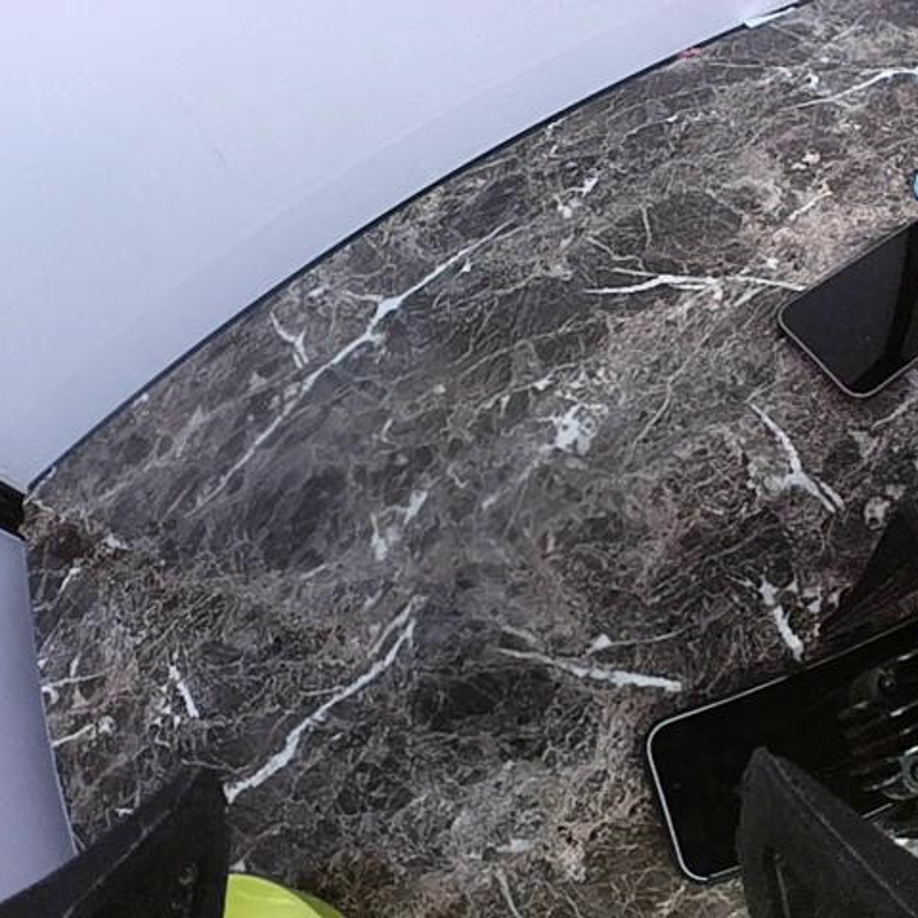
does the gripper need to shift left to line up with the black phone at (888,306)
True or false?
false
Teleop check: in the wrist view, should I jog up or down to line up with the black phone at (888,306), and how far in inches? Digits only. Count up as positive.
1.6
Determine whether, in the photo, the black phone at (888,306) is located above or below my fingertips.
above
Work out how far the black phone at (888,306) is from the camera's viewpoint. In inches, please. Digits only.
11.9
